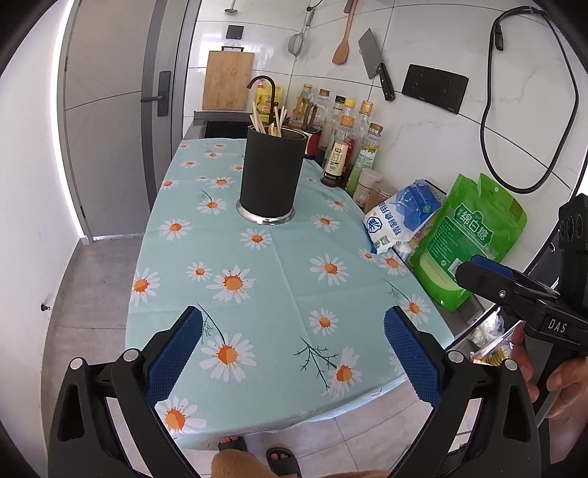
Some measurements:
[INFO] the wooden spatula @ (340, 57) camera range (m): 0.60
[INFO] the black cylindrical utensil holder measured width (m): 0.10
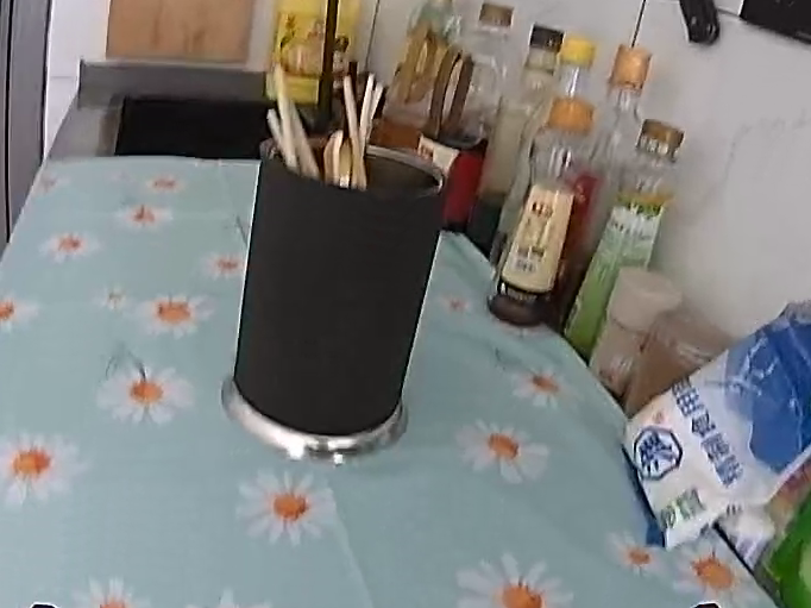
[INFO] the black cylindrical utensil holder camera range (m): 0.38
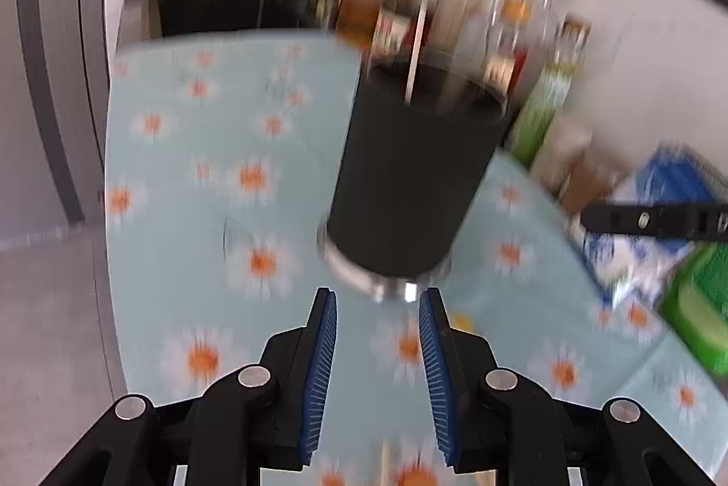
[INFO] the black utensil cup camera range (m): 0.25
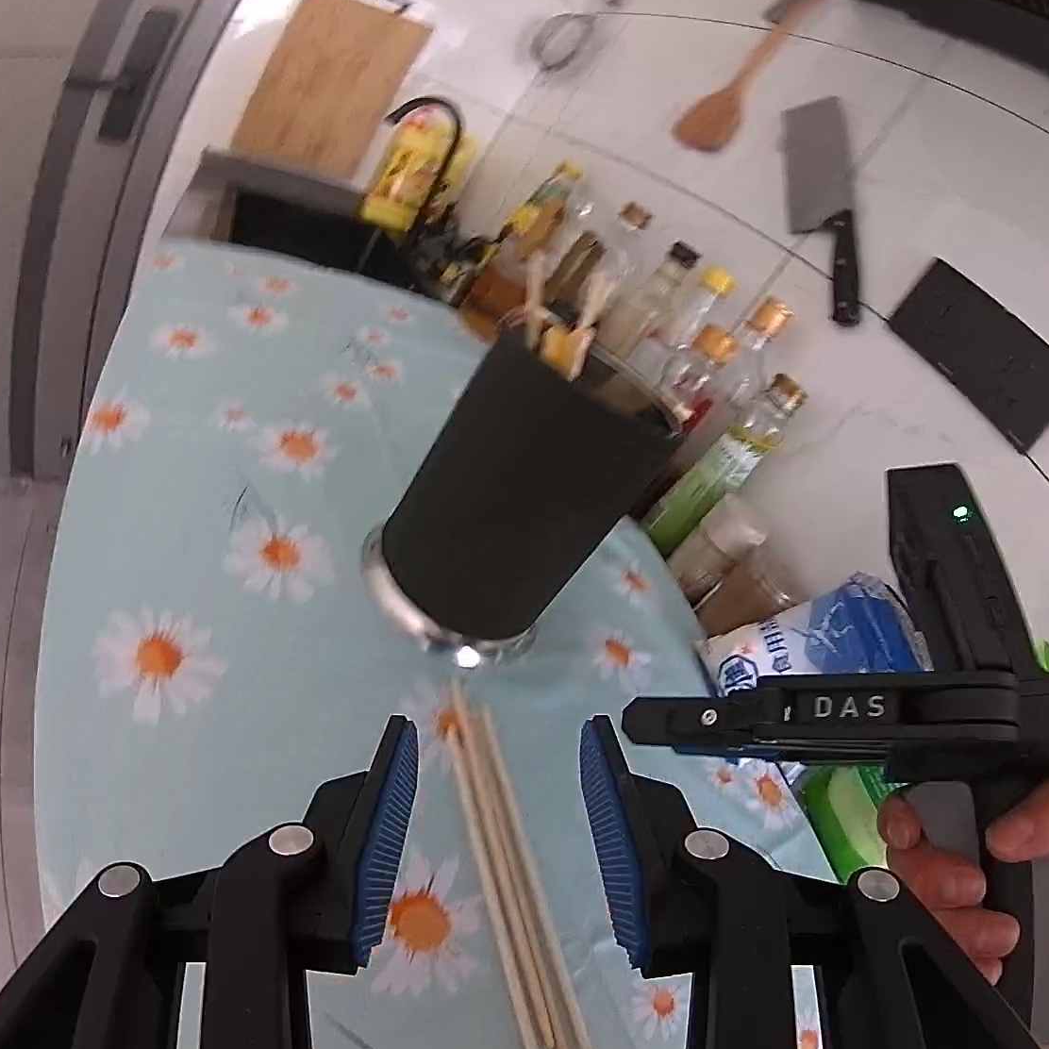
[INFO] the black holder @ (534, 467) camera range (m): 0.26
